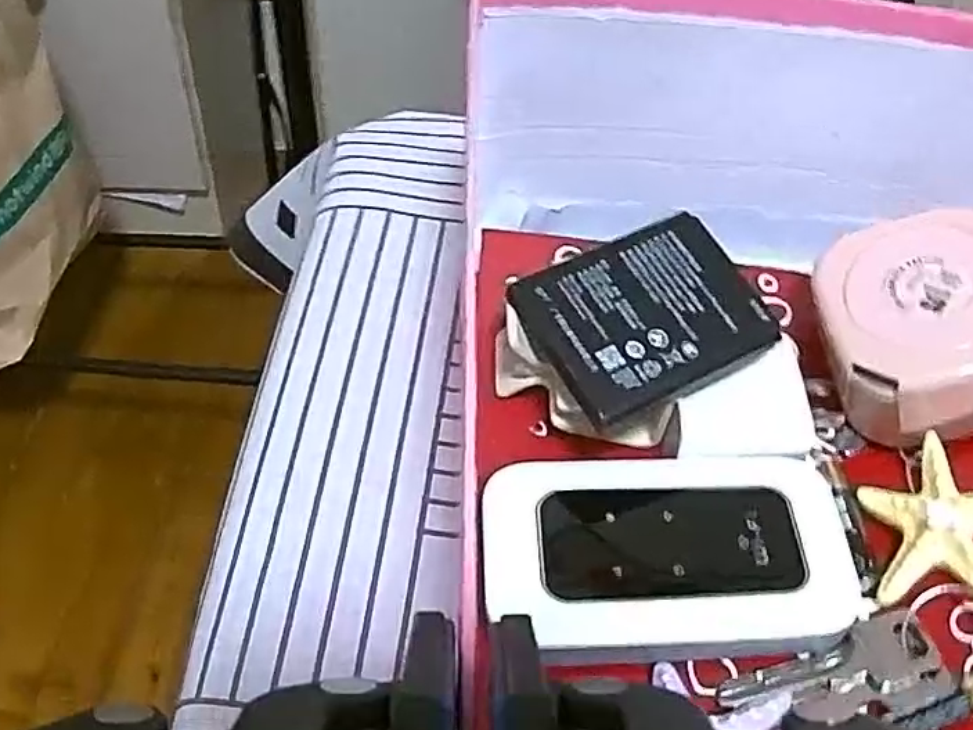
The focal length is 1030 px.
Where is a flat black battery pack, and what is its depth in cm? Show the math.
Pixel: (645, 322)
Edge pixels: (599, 243), (689, 395)
Apparent span = √((689 - 599)² + (395 - 243)²) = 177 px
Physical span ≈ 5.1 cm
Distance from the camera = focal length · physical span / apparent span = 1030 · 5.1 / 177 = 29.7 cm
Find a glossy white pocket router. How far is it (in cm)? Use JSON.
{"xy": [666, 564], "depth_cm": 25.6}
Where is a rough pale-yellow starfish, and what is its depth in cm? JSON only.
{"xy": [943, 522], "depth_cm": 26.3}
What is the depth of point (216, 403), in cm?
120.1
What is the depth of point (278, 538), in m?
0.286
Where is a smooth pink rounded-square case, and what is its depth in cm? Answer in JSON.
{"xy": [936, 340], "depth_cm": 28.1}
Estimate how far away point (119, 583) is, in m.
1.043
